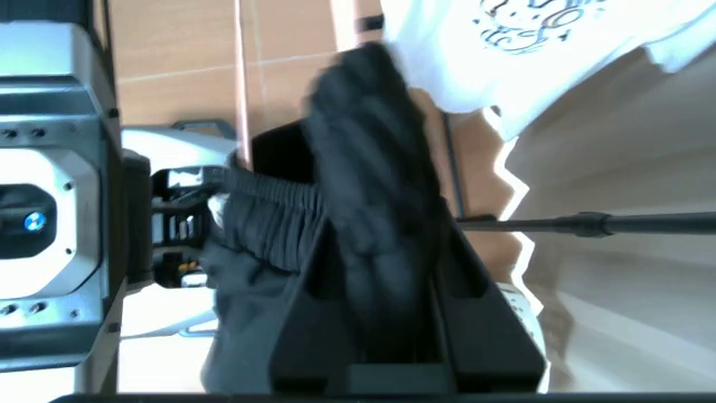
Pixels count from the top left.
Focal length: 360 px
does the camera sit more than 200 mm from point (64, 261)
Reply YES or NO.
YES
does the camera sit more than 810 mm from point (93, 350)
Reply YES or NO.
NO
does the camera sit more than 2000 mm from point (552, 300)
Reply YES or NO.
NO
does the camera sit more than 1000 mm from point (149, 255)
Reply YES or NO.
NO
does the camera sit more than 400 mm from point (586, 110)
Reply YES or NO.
YES
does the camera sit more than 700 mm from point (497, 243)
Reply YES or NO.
YES
